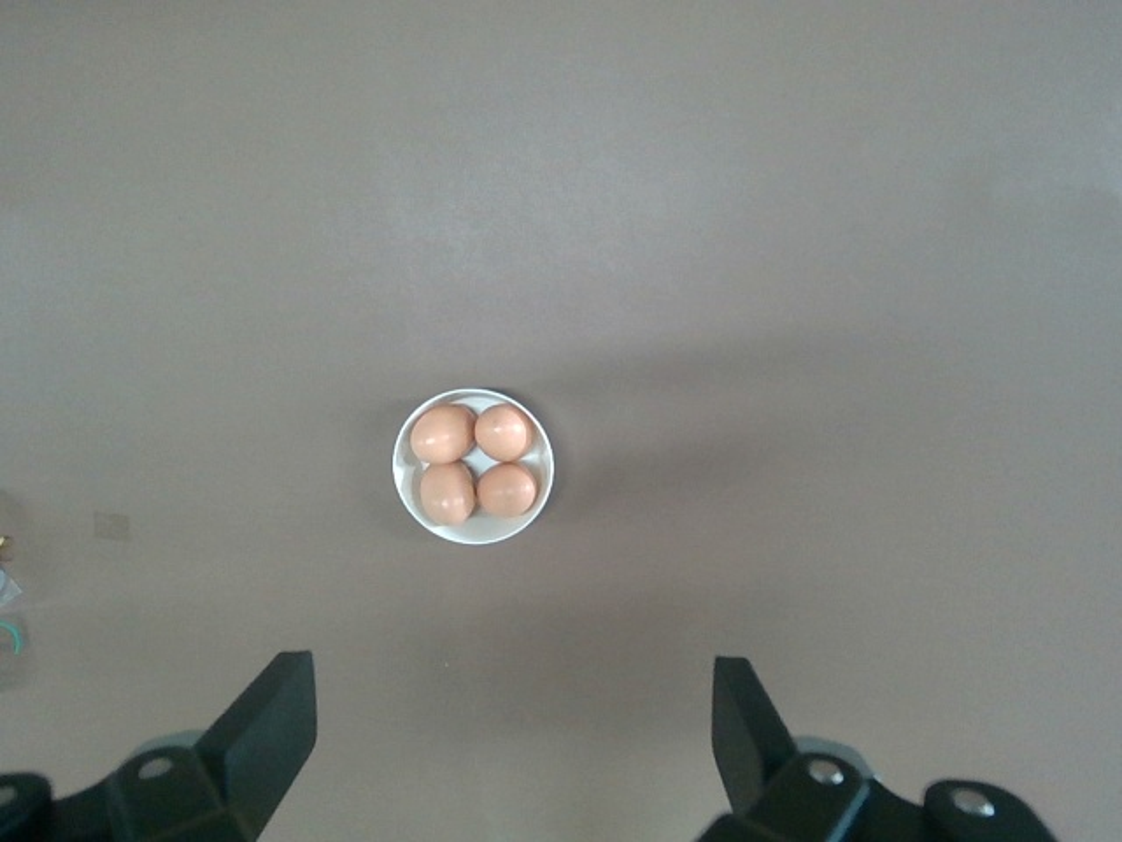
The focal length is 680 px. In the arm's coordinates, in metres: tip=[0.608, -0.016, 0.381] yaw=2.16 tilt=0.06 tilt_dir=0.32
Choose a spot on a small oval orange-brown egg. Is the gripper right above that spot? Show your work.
Small oval orange-brown egg: at (509, 486)
Where the gripper would land: (554, 415)
Error right in the picture ≈ -0.033 m
Error up in the picture ≈ -0.046 m
Picture right, in the arm's axes = (cos(yaw), sin(yaw)) = (cos(2.16), sin(2.16)) = (-0.556, 0.831)
Picture up, in the arm's axes = (-sin(yaw), cos(yaw)) = (-0.831, -0.556)
Move = error right · picture right + error up · picture up = -0.033 · (-0.556, 0.831) + (-0.046) · (-0.831, -0.556) = (0.057, -0.002) m
Goal = tip + move = (0.608, -0.016) + (0.057, -0.002) = (0.665, -0.018) m
Length of the move = √(0.057² + (-0.002)²) = 0.057 m
Lined up (within 0.02 m)? 0.057 ≥ 0.02, so no
